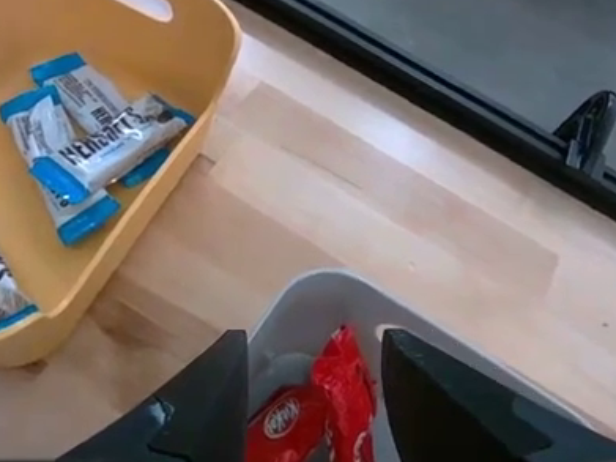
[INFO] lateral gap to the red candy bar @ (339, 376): Right 1.2 centimeters
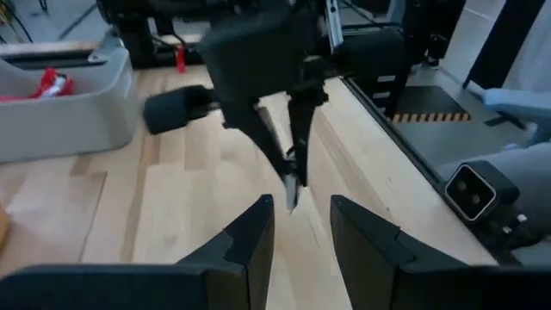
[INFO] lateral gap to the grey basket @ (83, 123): Left 23.3 centimeters
